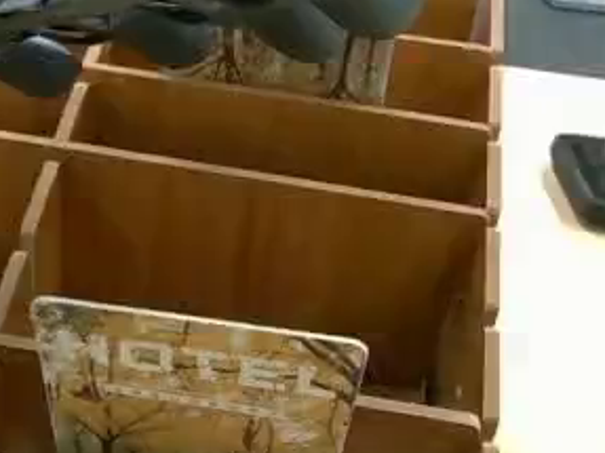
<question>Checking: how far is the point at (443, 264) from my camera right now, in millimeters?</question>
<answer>210 mm</answer>
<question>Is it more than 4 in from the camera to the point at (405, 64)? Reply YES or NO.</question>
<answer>YES</answer>
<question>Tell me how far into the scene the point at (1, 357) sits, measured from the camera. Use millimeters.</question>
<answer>173 mm</answer>
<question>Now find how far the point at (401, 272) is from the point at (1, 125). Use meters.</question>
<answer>0.11 m</answer>
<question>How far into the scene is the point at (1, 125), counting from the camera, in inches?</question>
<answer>9 in</answer>
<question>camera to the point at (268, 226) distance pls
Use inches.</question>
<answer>8 in</answer>
